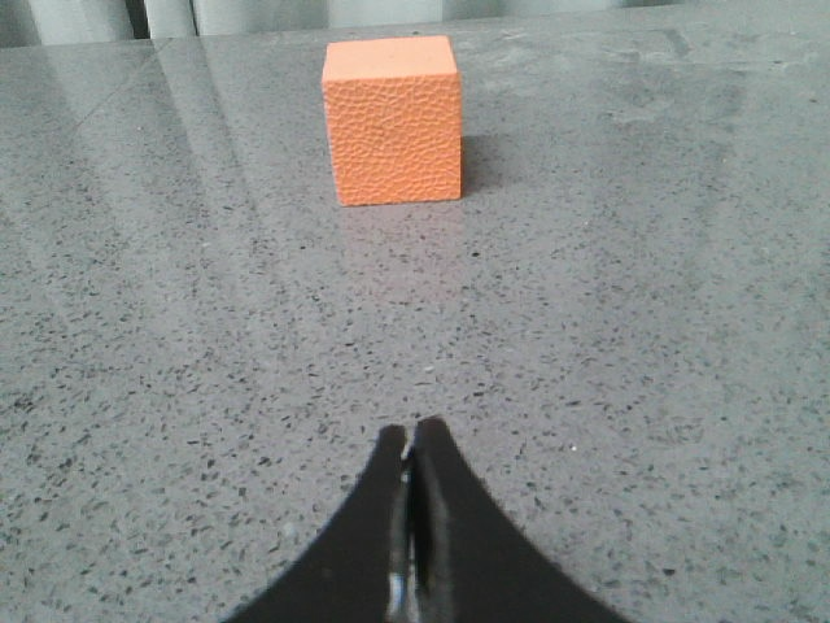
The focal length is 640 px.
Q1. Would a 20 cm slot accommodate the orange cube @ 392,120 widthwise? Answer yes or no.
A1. Yes.

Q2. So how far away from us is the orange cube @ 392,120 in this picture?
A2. 28.2 cm.

